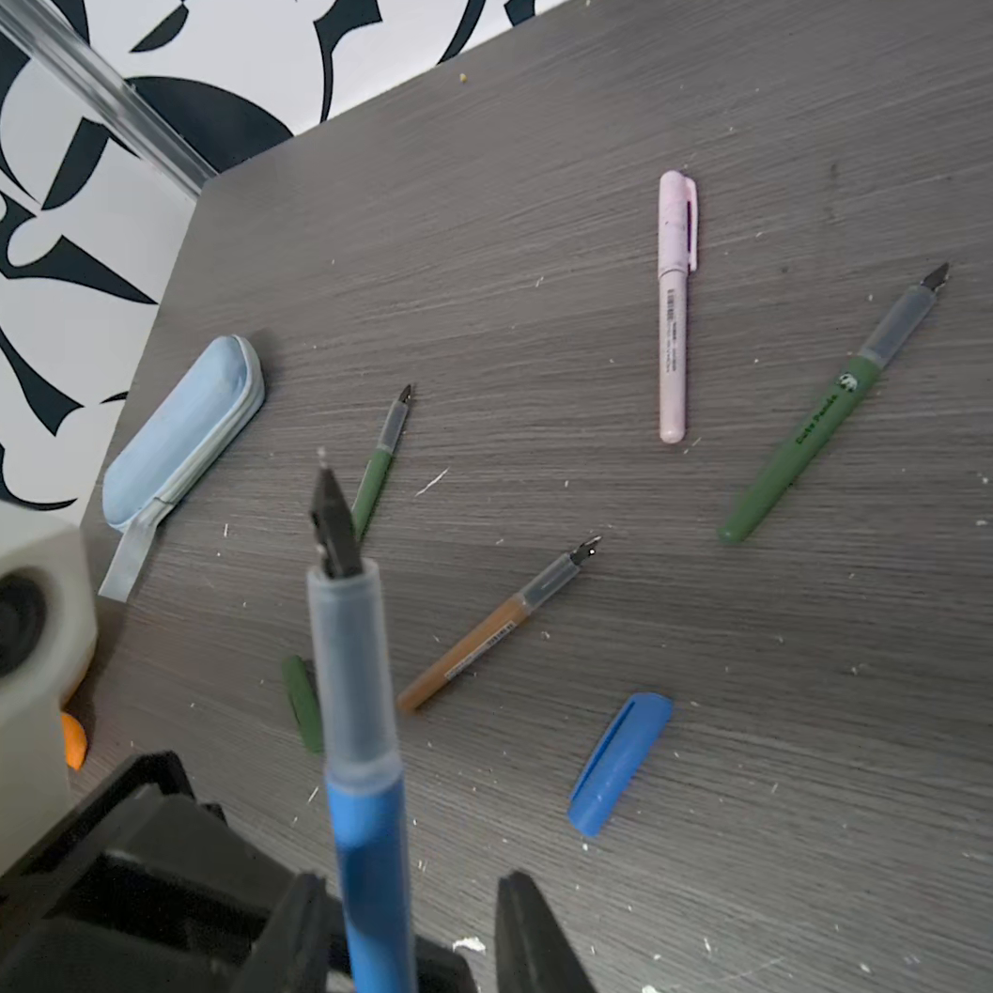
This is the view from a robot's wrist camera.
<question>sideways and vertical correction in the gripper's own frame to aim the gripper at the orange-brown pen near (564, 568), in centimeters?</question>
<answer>right 6.3, down 5.2</answer>
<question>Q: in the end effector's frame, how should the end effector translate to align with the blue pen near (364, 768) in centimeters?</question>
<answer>left 0.9, up 2.3</answer>
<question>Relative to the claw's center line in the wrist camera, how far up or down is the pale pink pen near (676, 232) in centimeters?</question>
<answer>up 7.6</answer>
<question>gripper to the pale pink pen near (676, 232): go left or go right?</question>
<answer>right</answer>
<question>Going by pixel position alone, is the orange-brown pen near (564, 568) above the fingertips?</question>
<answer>yes</answer>
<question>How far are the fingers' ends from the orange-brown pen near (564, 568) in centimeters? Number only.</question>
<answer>20.9</answer>
